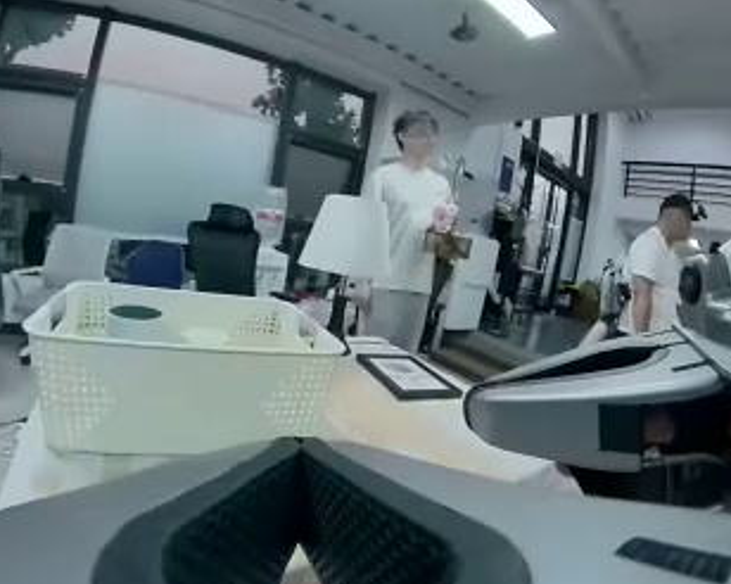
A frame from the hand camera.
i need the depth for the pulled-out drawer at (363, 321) I'd need a view that shows the pulled-out drawer, and this one doesn't.
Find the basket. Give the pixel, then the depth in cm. (172, 385), 33 cm
